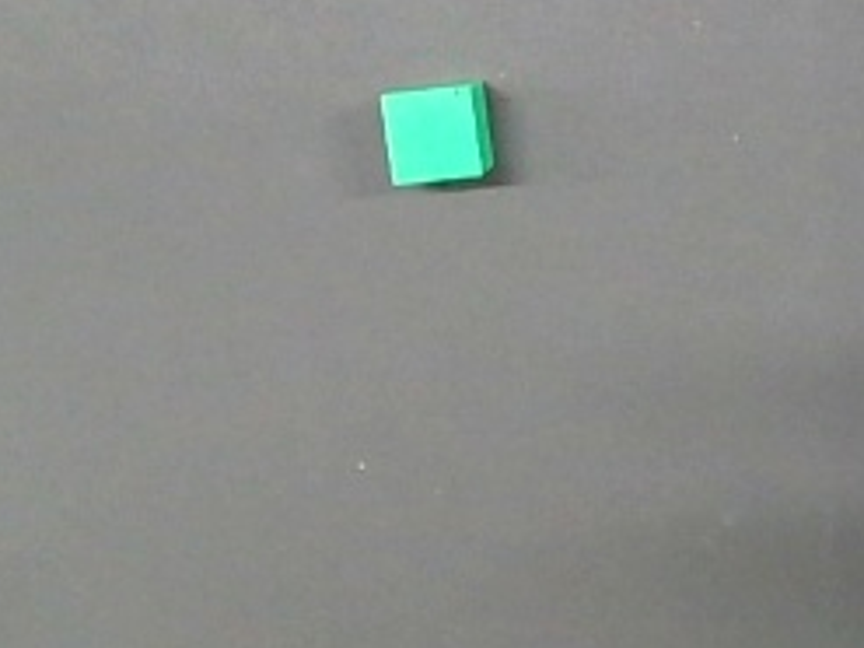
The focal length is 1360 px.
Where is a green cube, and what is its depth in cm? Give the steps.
Position in the image: (435, 124)
Edge pixels: (387, 139), (488, 129)
Size in the image = √((488 - 387)² + (139 - 129)²) = 101 px
Physical size ≈ 4.0 cm
Depth = focal length · physical size / size in the image = 1360 · 4.0 / 101 = 53.9 cm
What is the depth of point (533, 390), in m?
0.574
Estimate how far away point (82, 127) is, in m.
0.563
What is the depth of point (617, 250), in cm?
55.9
